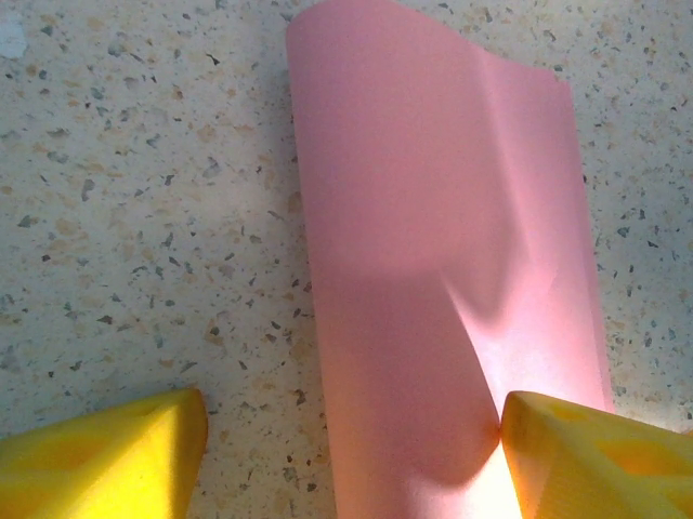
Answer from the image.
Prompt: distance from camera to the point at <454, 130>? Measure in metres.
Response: 0.101m

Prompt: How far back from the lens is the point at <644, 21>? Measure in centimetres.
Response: 14.1cm

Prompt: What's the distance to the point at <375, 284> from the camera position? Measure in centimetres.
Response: 8.8cm

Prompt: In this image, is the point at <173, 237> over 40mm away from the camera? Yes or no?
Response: Yes

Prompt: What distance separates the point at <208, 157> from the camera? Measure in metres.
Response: 0.101m

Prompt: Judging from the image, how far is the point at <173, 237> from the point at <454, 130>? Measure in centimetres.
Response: 7.1cm

